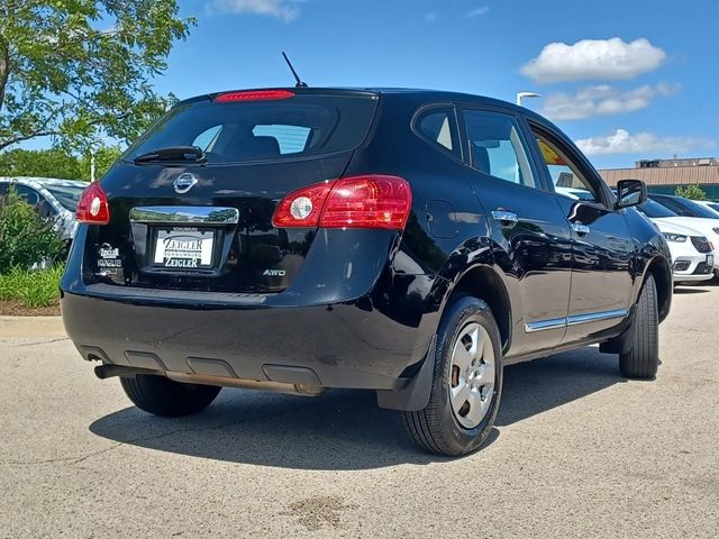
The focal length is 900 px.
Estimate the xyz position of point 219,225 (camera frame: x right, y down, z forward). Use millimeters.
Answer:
(-609, -193, 3904)

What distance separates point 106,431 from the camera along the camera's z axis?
4.82 metres

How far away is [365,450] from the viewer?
4.41m

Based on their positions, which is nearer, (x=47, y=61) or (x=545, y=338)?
(x=545, y=338)

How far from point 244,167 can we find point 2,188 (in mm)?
9476

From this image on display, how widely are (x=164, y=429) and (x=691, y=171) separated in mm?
80378

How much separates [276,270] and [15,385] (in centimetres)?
308

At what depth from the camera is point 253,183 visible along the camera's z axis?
3916 millimetres

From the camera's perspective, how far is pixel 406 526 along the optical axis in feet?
11.0

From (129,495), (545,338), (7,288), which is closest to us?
(129,495)

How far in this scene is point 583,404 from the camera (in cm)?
561

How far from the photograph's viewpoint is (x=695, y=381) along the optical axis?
6.39 meters

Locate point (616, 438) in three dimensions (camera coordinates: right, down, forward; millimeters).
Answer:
(1353, 891, 4727)

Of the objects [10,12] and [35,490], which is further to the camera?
[10,12]

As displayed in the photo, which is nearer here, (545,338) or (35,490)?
(35,490)

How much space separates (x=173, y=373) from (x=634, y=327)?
349cm

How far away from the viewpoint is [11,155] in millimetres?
12141

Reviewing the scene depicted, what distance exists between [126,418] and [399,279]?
7.17 feet

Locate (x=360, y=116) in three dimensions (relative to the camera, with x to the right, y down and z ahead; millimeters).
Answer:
(3, -701, 4098)

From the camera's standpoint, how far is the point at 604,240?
225 inches

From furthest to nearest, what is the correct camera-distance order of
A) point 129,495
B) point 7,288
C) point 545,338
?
point 7,288
point 545,338
point 129,495

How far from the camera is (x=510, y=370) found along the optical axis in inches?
271

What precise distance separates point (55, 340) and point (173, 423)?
11.2ft
